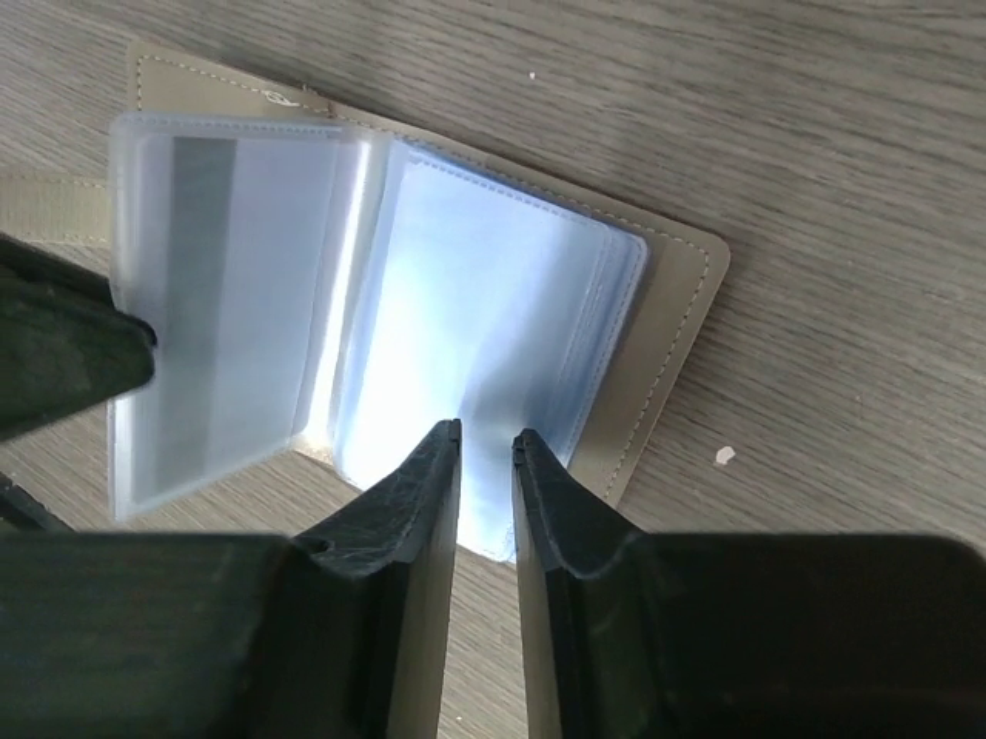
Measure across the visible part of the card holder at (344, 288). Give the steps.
Actual size ≈ 10.0 cm
Edge pixels: (120, 308), (607, 361)
Size in pixels = √((607 − 120)² + (361 − 308)²) = 490 px
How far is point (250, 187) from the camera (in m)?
0.122
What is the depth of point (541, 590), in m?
0.069
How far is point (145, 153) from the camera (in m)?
0.101
